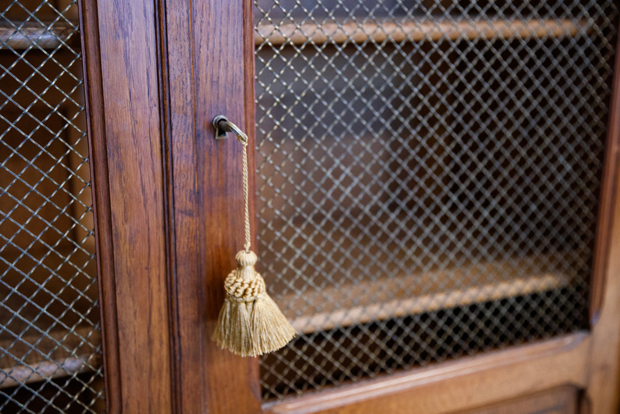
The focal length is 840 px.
Give me a length estimate for the gold tassel near (x=248, y=293). Measure in mm. Format: JSON -> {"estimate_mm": 185}
